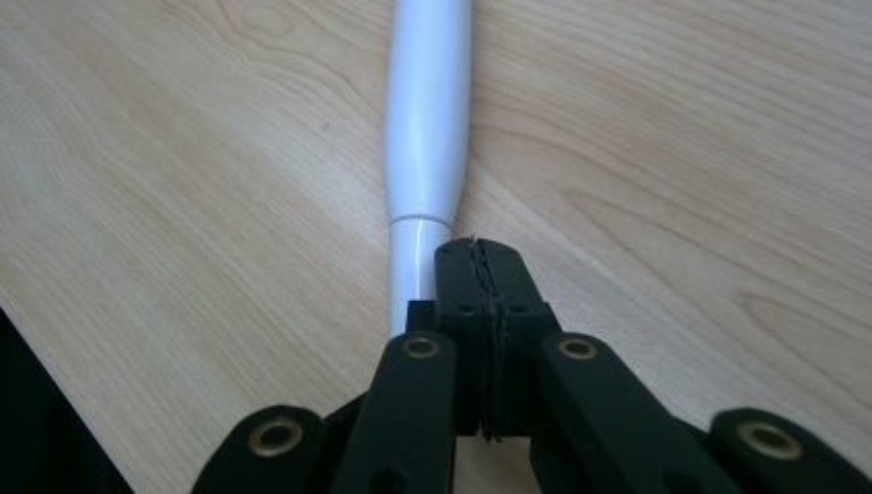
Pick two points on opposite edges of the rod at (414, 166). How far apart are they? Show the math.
Physical size ≈ 2.3 cm
Edge pixels: (386, 166), (466, 168)
Size in pixels = √((466 - 386)² + (168 - 166)²) = 80 px
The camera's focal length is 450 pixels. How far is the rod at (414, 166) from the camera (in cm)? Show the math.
Distance from the camera = focal length × physical size / size in pixels = 450 × 2.3 / 80 = 12.9 cm
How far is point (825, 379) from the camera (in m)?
0.101
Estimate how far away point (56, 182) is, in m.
0.156
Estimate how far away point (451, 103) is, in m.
0.129
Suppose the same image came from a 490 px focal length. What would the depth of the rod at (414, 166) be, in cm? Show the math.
Distance from the camera = focal length × physical size / size in pixels = 490 × 2.3 / 80 = 14.1 cm
